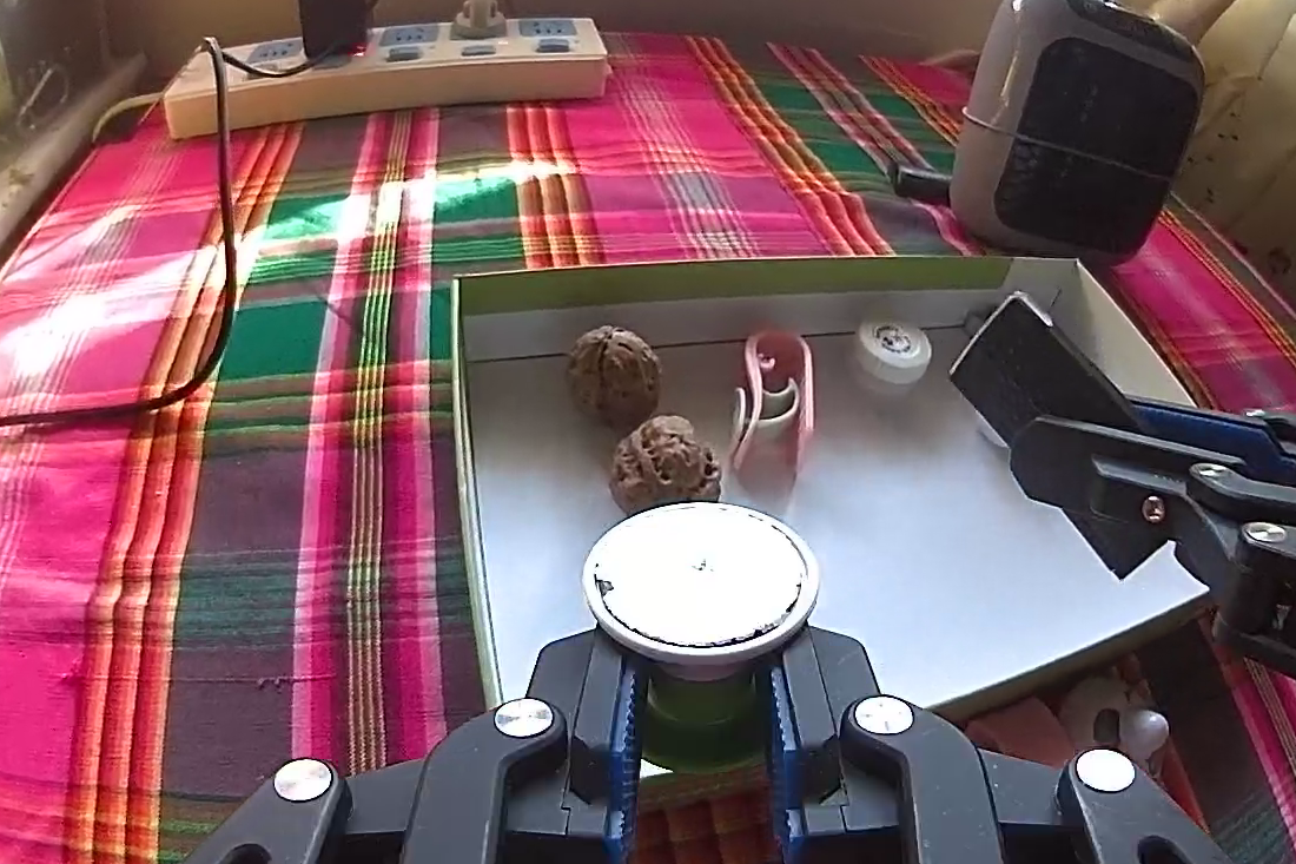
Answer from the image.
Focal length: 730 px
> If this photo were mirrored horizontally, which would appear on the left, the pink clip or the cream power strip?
the pink clip
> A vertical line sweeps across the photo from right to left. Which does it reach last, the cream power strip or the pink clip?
the cream power strip
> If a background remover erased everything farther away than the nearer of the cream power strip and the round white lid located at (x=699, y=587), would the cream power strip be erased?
yes
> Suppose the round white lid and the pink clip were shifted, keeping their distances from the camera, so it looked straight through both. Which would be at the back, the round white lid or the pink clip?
the pink clip
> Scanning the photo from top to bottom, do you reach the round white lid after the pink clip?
yes
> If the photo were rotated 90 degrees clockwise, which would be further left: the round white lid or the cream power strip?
the round white lid
